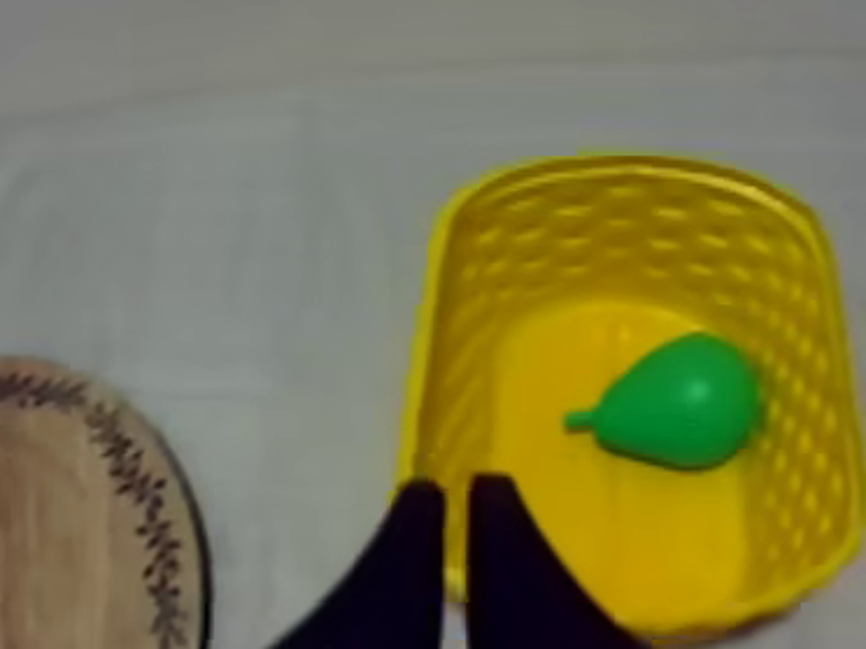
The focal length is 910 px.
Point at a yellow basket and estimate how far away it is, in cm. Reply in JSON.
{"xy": [604, 254], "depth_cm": 46.9}
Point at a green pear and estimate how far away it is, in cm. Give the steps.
Location: (673, 417)
Endpoints: (624, 455), (745, 361)
Apparent span = √((745 − 624)² + (455 − 361)²) = 153 px
Actual span ≈ 7.4 cm
Distance from the camera = focal length × actual span / apparent span = 910 × 7.4 / 153 = 44.0 cm
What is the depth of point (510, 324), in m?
0.481
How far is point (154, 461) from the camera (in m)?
0.440
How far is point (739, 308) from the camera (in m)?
0.457
